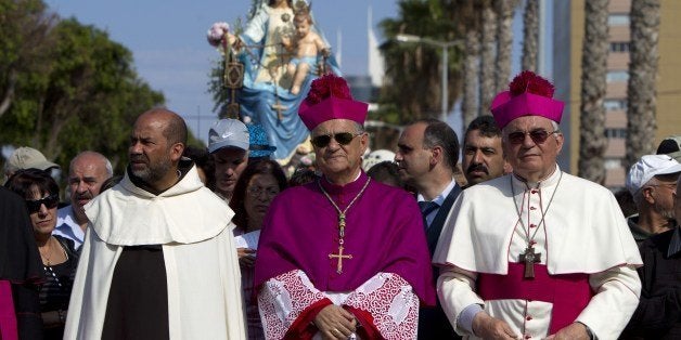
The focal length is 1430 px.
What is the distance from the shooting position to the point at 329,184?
272 inches

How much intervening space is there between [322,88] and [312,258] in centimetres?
83

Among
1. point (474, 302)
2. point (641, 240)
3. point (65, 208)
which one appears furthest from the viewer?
point (65, 208)

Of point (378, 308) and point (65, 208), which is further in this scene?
point (65, 208)

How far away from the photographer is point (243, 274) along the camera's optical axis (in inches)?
291

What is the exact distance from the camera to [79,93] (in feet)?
190

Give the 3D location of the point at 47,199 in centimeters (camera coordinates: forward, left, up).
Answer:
(788, 162, -16)

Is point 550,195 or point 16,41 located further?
point 16,41

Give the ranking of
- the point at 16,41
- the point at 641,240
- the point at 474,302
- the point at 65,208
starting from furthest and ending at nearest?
the point at 16,41 > the point at 65,208 > the point at 641,240 > the point at 474,302

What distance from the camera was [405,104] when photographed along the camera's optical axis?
5372 centimetres

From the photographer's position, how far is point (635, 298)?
6.47 metres

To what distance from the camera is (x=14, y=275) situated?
262 inches

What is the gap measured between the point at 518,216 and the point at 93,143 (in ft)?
179

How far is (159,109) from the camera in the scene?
6805 mm

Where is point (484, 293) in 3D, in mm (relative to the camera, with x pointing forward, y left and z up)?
(6648, -667, -577)

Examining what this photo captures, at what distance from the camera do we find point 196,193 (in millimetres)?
6875

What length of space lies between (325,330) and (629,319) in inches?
54.6

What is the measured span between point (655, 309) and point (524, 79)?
1305mm

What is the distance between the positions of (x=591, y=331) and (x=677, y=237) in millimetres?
1055

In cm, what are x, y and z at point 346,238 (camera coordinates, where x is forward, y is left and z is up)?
(674, -3, -32)

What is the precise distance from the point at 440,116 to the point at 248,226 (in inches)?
1692

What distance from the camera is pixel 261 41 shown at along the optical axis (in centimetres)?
1808

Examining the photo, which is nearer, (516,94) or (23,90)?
(516,94)
